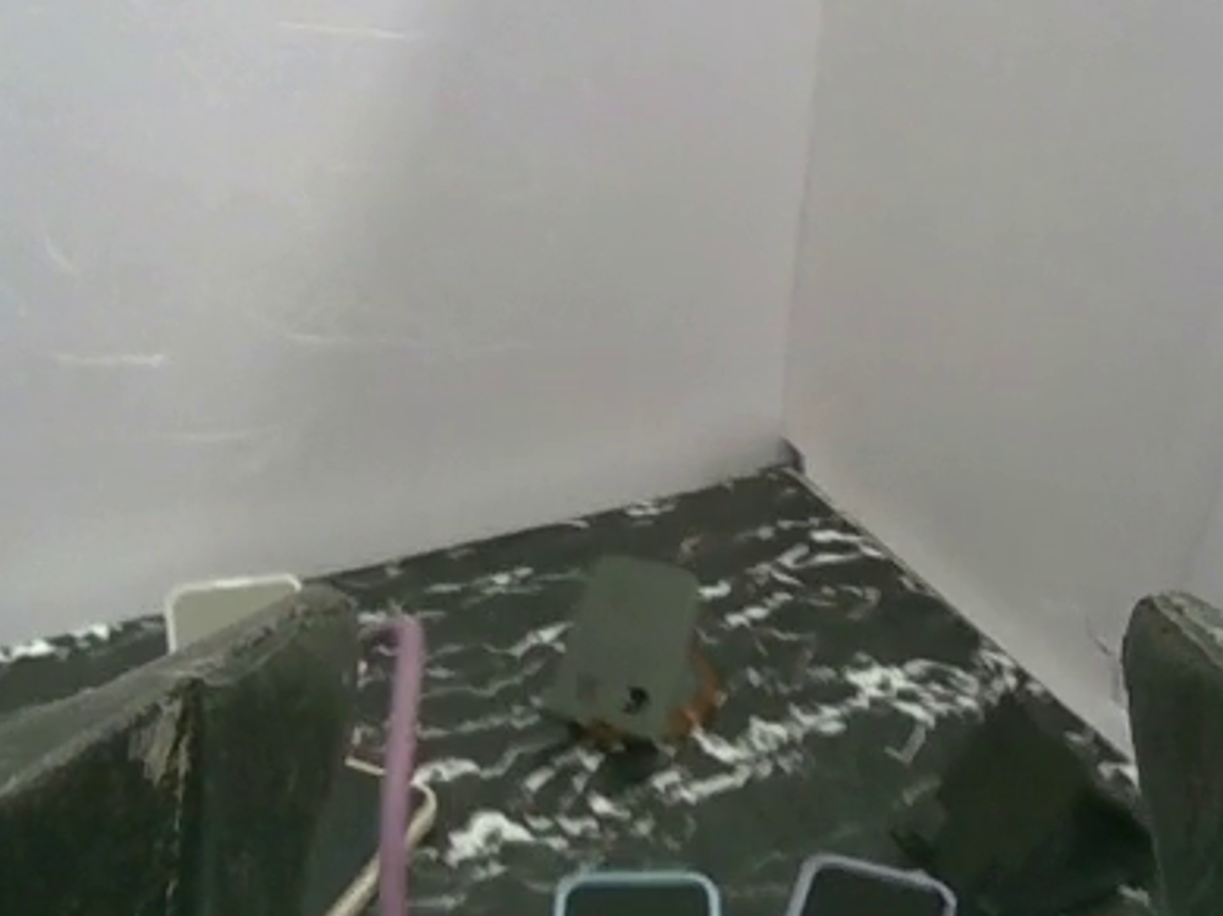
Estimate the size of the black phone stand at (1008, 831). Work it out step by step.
True size ≈ 9.8 cm
Endpoints: (948, 767), (1079, 907)
Apparent size = √((1079 - 948)² + (907 - 767)²) = 192 px
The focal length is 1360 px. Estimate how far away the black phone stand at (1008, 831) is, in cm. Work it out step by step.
Distance from the camera = focal length · true size / apparent size = 1360 · 9.8 / 192 = 69.4 cm
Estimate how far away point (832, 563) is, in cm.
93.6
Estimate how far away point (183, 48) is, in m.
0.727
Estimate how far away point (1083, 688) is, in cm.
83.0
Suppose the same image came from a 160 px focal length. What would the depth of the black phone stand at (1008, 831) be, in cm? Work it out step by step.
Distance from the camera = focal length · true size / apparent size = 160 · 9.8 / 192 = 8.2 cm
